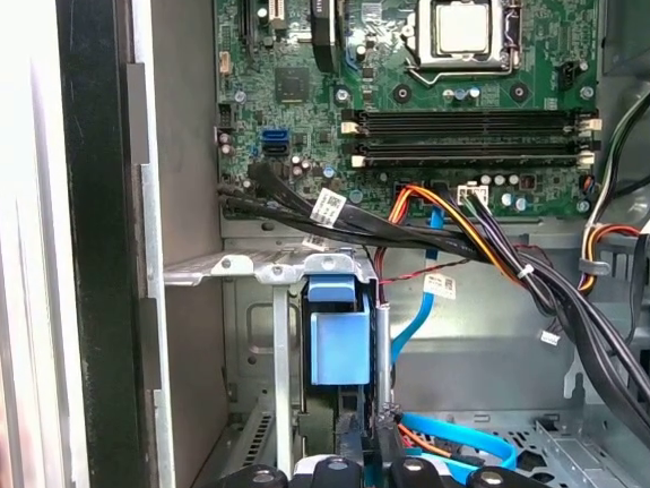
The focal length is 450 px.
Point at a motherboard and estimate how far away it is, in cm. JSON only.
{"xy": [370, 88], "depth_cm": 28.7}
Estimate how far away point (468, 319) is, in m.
0.320
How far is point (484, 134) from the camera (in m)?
0.280
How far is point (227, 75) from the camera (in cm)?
28.6
